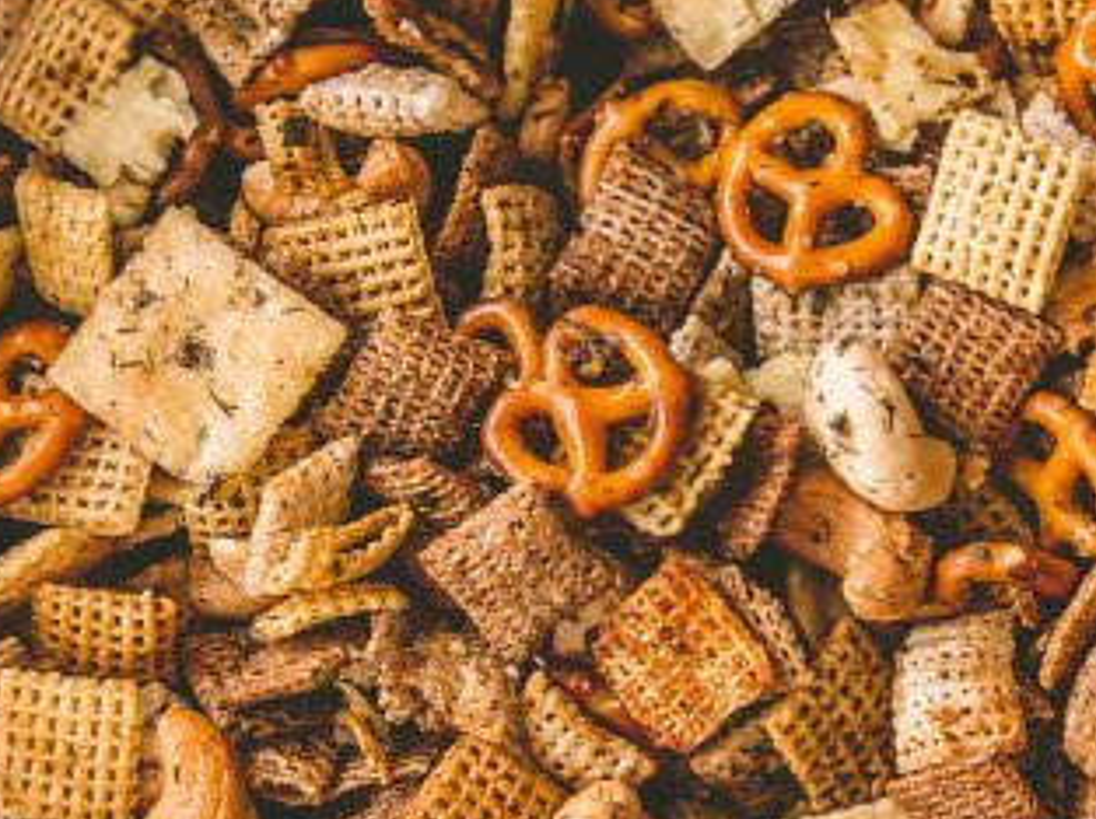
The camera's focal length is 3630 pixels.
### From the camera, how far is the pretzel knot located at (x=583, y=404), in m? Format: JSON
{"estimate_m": 0.420}

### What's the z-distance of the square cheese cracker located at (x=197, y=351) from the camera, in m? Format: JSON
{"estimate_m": 0.428}

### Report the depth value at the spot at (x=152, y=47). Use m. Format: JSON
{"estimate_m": 0.441}

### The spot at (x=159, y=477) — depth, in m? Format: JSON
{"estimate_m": 0.433}

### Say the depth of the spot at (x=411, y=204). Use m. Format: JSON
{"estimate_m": 0.431}

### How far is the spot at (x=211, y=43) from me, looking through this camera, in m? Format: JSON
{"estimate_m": 0.438}

